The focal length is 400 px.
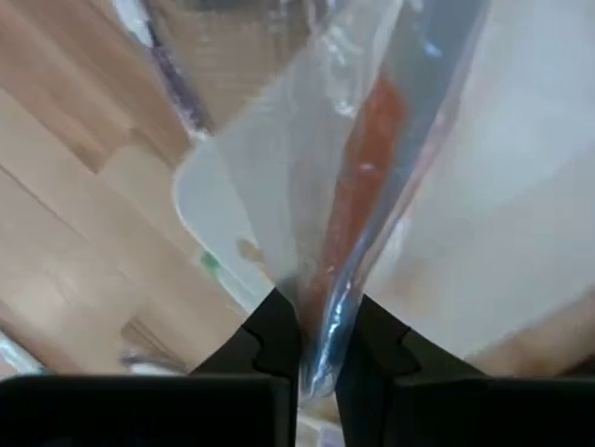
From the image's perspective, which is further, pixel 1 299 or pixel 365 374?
pixel 1 299

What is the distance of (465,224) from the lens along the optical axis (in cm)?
23.1

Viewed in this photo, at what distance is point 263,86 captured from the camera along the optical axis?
0.715 feet

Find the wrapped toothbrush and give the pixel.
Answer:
[356, 198]

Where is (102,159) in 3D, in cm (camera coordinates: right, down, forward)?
(-12.2, -4.0, 24.3)

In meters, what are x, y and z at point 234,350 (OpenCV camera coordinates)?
(-0.010, 0.021, 0.065)

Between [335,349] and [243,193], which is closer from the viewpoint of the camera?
[335,349]

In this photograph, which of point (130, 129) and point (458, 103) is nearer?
point (458, 103)

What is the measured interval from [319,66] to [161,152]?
4.10 inches

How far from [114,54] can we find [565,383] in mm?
249

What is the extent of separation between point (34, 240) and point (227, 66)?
0.18m

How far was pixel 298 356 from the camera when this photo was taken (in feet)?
0.22

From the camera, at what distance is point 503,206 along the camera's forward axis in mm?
225

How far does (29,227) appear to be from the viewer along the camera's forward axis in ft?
0.87

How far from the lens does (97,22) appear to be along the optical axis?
0.707 feet

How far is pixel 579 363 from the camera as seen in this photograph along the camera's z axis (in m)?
0.26

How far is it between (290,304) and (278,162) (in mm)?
155

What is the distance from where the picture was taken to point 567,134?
8.15 inches
